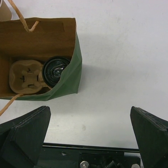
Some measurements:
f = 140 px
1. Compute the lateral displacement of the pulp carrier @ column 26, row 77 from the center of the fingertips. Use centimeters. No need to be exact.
21 cm to the left
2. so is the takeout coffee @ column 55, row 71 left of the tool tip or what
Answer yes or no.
yes
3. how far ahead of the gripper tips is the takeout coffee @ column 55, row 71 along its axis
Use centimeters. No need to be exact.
18 cm
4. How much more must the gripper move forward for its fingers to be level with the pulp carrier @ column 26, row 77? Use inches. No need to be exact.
9 in
